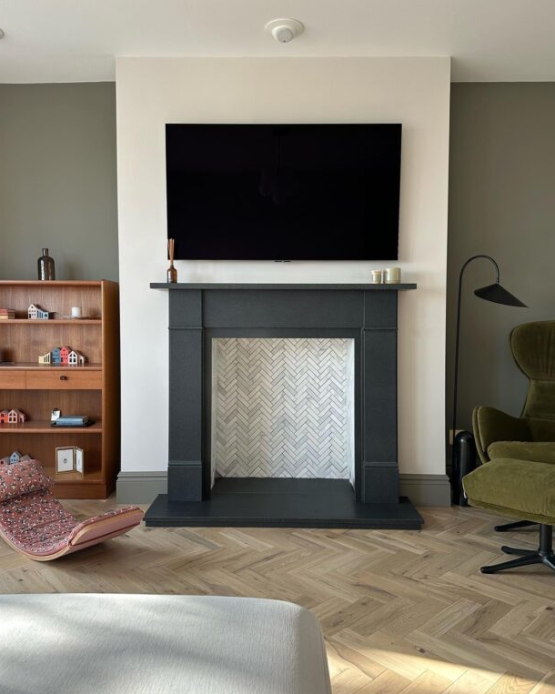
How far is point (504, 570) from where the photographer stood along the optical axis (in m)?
2.62

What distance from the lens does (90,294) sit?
390 cm

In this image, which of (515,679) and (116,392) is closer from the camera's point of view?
(515,679)

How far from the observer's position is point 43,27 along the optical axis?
10.2 ft

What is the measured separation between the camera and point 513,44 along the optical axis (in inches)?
129

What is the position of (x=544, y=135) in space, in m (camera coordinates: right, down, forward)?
(1.70, -1.34, 3.79)

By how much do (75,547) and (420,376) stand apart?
2077 millimetres

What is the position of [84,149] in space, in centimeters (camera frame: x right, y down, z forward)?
(-127, -130, 391)

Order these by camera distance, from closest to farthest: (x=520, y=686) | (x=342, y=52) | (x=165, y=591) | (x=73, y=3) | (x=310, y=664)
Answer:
(x=310, y=664) → (x=520, y=686) → (x=165, y=591) → (x=73, y=3) → (x=342, y=52)

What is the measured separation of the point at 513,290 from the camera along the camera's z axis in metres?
3.84

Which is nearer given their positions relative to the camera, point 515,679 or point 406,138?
point 515,679

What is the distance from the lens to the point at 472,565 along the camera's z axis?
106 inches

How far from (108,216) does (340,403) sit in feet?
6.42

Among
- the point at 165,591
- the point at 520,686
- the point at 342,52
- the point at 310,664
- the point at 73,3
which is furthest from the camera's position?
the point at 342,52

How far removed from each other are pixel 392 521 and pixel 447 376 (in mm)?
1171

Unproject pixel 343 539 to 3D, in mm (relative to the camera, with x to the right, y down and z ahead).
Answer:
(330, 966, 3000)

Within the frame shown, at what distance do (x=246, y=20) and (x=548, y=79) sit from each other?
2.00 meters

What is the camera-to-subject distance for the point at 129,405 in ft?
11.8

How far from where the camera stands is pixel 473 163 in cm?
382

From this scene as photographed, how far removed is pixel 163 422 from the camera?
3.60m

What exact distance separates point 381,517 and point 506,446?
74 centimetres

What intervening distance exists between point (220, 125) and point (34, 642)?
305 centimetres

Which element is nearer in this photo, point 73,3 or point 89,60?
point 73,3
